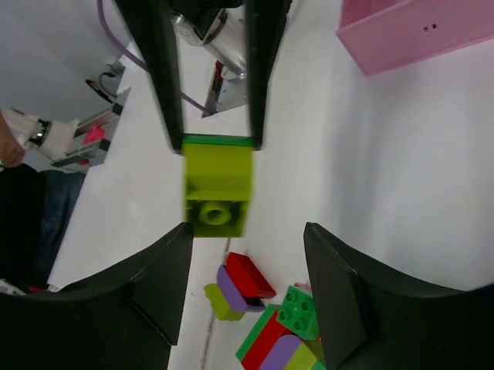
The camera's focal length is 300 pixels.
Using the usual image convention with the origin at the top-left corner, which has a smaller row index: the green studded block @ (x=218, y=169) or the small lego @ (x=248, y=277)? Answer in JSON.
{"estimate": "the green studded block"}
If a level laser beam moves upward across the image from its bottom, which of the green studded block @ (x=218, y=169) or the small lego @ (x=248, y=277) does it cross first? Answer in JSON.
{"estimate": "the small lego"}
